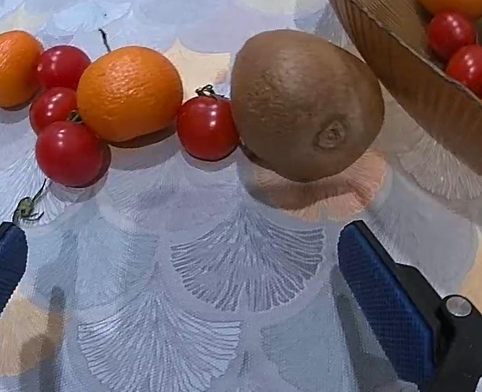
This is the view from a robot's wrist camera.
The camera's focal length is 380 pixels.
<question>Is the smaller orange at column 9, row 70 more distant from the camera than 9 inches? Answer yes or no.</question>
<answer>No.</answer>
<question>Distance of the kiwi at column 308, row 107 relative to the smaller orange at column 9, row 70?</question>
<answer>5.8 inches.</answer>
<question>I'm wondering how far the tomato at column 207, row 128 is from the patterned tablecloth at column 209, row 342.</question>
<answer>3.2 inches.</answer>
<question>The patterned tablecloth at column 209, row 342 or the tomato at column 207, row 128: which one is farther away from the camera?</question>
<answer>The tomato.</answer>
<question>Work out how far the kiwi at column 308, row 107 is from the camera's viewpoint.</question>
<answer>4.7 inches.</answer>
<question>How far from the camera would you say the surface at column 209, row 298 is?</question>
<answer>5.2 inches.</answer>
<question>How far are the surface at column 276, row 218 and the surface at column 480, row 34 from each other?</question>
<answer>7.3 inches.</answer>
